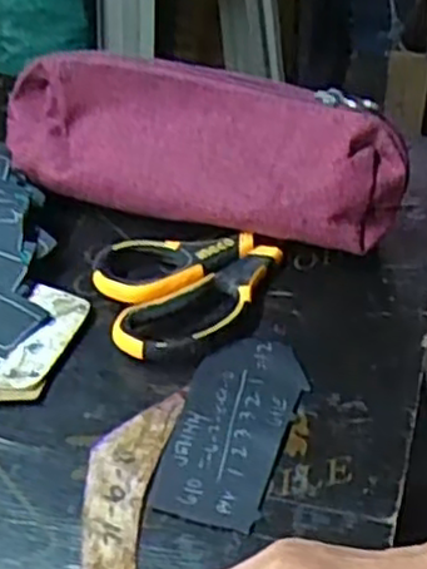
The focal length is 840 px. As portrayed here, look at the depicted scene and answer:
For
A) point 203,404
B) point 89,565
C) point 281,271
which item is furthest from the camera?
point 281,271

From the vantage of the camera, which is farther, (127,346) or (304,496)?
(127,346)

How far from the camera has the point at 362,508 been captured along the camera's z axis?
35.1cm

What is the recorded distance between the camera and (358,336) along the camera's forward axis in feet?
1.418

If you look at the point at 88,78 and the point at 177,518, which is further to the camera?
the point at 88,78

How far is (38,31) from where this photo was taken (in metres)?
1.807

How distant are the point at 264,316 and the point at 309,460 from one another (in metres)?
0.094

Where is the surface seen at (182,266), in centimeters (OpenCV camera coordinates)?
(-1.7, -0.9, 46.8)

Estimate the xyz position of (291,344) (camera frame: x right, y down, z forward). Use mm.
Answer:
(40, 30, 428)

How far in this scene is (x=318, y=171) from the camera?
46.0 cm

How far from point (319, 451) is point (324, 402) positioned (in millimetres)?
30

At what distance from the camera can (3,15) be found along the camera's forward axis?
5.786 ft

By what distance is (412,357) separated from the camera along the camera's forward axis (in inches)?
16.51

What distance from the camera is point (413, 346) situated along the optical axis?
0.426 metres

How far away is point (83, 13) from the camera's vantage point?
74.31 inches

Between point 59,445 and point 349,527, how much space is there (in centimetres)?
13.8

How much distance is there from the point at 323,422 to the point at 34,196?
0.676 feet

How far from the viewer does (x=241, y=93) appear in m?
0.482

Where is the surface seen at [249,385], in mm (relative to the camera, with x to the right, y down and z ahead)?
(18, 49, 407)

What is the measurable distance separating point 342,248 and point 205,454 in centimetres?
15.0

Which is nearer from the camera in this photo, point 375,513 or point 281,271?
point 375,513

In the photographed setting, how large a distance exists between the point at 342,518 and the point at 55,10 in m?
1.681

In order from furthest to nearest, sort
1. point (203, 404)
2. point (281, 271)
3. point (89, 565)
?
point (281, 271), point (203, 404), point (89, 565)
